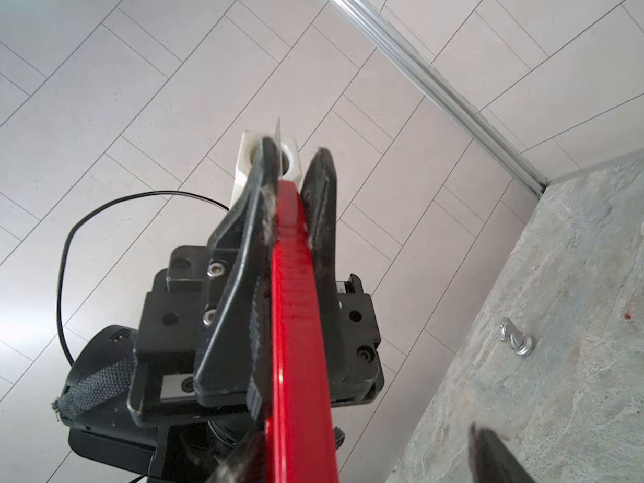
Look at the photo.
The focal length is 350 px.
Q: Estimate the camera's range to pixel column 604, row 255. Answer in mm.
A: 434 mm
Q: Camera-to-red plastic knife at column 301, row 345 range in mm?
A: 87 mm
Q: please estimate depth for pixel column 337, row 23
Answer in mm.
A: 718 mm
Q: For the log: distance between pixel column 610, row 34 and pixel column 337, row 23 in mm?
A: 476 mm
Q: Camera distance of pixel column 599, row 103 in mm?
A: 508 mm
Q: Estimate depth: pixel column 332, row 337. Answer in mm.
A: 128 mm
